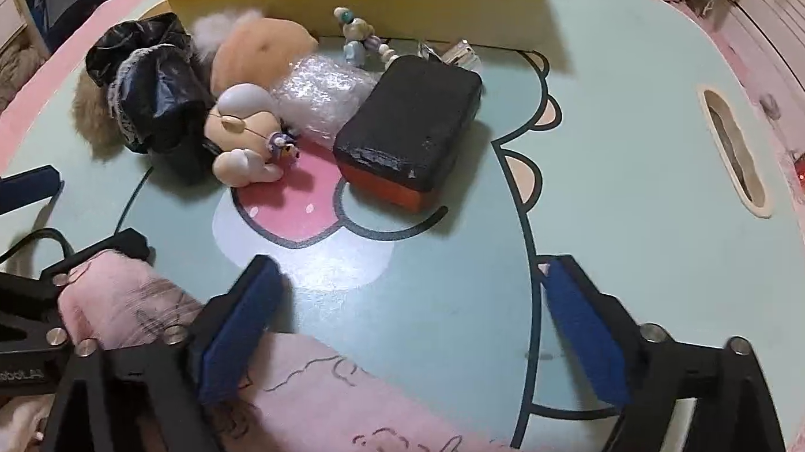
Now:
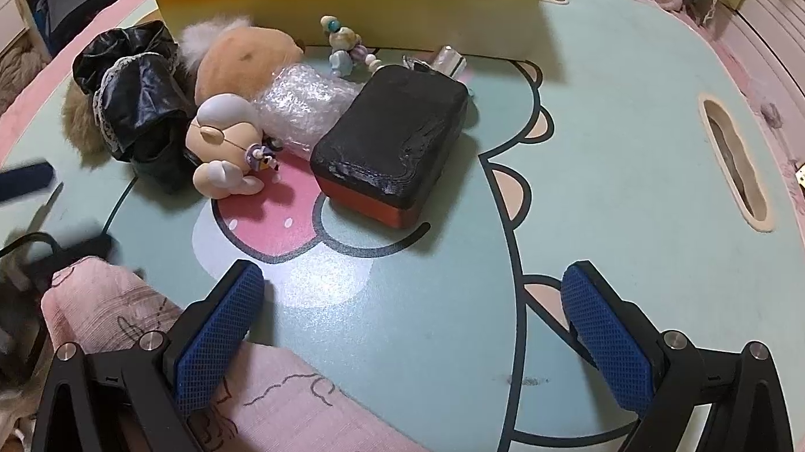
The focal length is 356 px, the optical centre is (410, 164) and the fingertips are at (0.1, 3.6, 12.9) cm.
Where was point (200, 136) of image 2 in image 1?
[221, 126]
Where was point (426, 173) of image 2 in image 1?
[443, 158]
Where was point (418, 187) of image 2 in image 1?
[436, 172]
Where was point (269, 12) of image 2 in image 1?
[280, 4]
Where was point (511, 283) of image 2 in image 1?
[526, 263]
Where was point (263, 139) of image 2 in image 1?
[282, 127]
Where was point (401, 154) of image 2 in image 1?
[422, 141]
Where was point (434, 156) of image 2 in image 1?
[451, 142]
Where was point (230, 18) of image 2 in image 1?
[242, 10]
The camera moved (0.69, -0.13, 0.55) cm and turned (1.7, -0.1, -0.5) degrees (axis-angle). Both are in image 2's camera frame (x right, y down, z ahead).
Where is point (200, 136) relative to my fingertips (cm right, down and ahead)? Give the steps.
Match in image 1: (221, 126)
Lens distortion: too large to triangulate
Depth ≈ 11.8 cm
Right of the camera ≈ -8.0 cm
Down from the camera ≈ -1.0 cm
Offset = (right, down, depth) - fingertips = (-8.0, -1.0, 11.8) - (0.1, 3.6, 12.9) = (-8.1, -4.6, -1.1) cm
Between the fingers? no
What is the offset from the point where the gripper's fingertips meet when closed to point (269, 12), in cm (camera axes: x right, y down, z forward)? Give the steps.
Match in image 1: (280, 4)
Lens distortion: too large to triangulate
Depth ≈ 17.7 cm
Right of the camera ≈ -8.0 cm
Down from the camera ≈ -8.6 cm
Offset = (right, down, depth) - fingertips = (-8.0, -8.6, 17.7) - (0.1, 3.6, 12.9) = (-8.1, -12.2, 4.8) cm
Between the fingers? no
